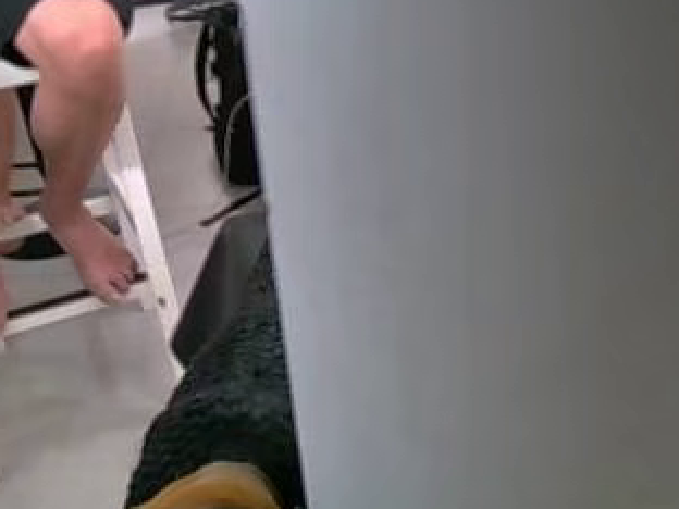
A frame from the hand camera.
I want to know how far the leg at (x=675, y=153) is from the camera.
about 4.3 cm

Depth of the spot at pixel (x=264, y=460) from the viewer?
about 6.8 cm

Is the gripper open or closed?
It can't be told from this photo, because the gripper's jaws aren't clearly in view.

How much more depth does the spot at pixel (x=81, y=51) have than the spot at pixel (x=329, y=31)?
about 89.3 cm

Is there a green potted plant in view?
No, there isn't.

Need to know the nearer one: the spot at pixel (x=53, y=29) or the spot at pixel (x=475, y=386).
the spot at pixel (x=475, y=386)

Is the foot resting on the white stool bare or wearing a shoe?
The foot is bare.

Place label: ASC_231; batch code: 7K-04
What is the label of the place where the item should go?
ASC_231

